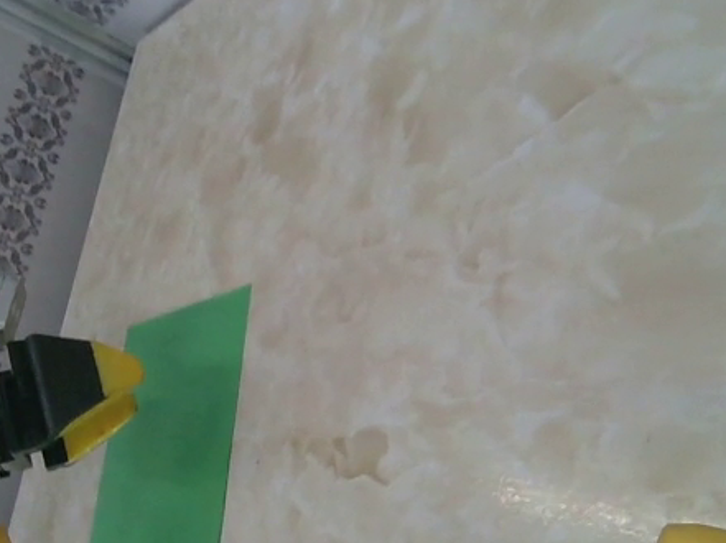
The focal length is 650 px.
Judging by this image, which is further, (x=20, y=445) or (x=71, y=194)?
(x=71, y=194)

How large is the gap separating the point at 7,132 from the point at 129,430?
1.477ft

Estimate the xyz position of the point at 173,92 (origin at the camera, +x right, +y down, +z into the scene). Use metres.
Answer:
(-0.195, -0.183, 0.667)

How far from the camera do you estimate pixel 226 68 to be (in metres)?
0.586

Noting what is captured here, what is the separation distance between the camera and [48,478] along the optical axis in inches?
24.43

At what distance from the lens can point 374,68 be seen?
0.415 meters

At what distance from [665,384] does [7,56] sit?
0.819 metres

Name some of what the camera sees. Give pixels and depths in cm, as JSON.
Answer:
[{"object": "distant sheet", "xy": [175, 438], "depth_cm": 46.1}]

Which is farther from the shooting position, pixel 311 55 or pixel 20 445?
pixel 311 55

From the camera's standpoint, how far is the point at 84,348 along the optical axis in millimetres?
368

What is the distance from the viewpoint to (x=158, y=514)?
0.445 metres

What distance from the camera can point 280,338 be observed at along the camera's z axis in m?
0.402

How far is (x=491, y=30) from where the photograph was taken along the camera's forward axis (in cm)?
34.8

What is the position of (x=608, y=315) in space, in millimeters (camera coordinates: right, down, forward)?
(94, 17, 251)

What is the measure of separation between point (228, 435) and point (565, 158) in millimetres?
265

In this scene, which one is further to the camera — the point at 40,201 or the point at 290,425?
the point at 40,201

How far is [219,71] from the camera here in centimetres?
59.3

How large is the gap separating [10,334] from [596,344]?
1.204 ft
